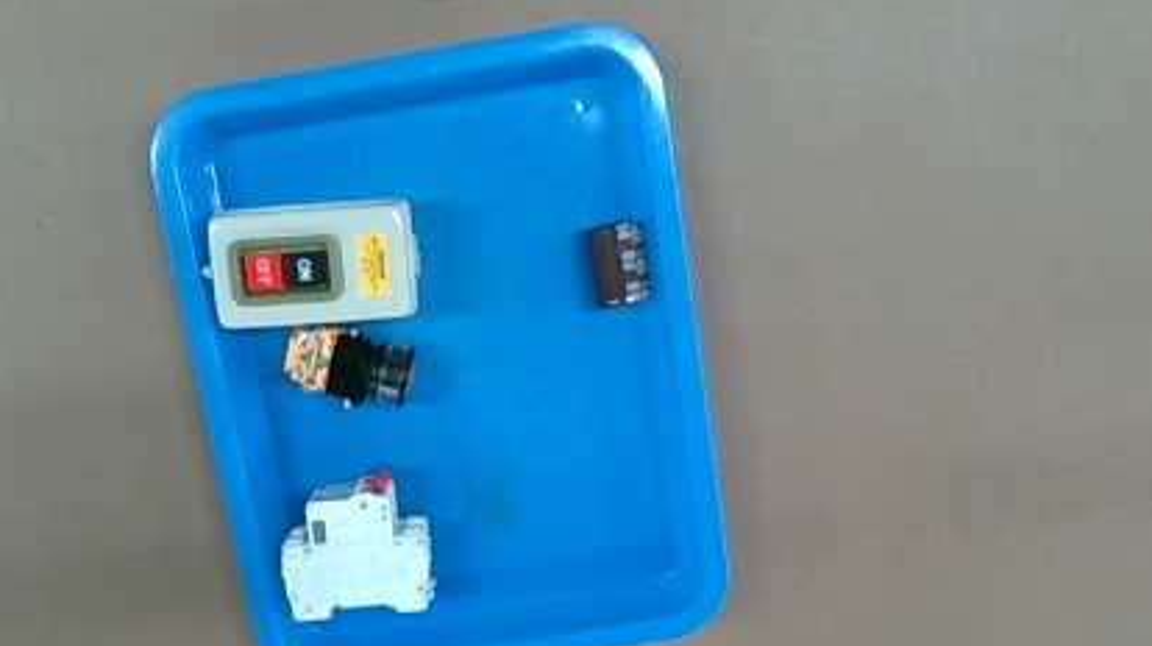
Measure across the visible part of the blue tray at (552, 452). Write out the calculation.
Physical size ≈ 26.0 cm
Opposite edges: (205, 402), (693, 320)
Apparent size = √((693 - 205)² + (402 - 320)²) = 495 px
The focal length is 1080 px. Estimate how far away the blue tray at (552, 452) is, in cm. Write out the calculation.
Distance from the camera = focal length · physical size / apparent size = 1080 · 26.0 / 495 = 56.7 cm
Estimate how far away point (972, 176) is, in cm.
57.5
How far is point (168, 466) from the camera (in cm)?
60.5
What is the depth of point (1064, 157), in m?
0.573
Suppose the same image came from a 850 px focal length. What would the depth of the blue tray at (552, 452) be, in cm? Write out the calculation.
Distance from the camera = focal length · physical size / apparent size = 850 · 26.0 / 495 = 44.6 cm
